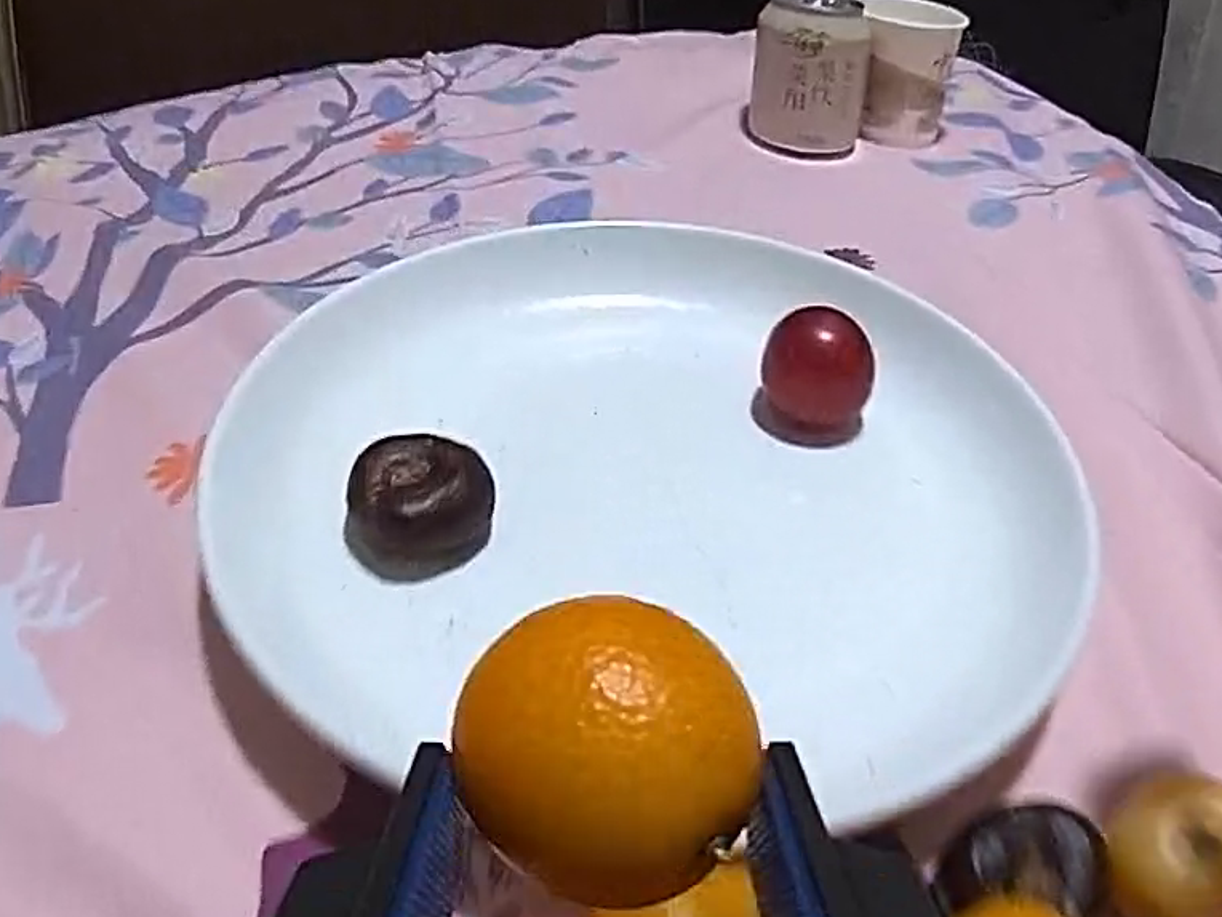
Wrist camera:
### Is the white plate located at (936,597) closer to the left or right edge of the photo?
right

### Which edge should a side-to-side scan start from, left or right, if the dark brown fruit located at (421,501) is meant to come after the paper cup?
right

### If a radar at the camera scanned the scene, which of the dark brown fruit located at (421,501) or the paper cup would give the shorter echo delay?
the dark brown fruit

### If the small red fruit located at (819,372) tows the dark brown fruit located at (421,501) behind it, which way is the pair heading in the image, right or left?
right

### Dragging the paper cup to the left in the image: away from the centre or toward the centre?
toward the centre

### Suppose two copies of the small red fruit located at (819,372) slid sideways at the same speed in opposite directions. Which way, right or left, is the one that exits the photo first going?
right

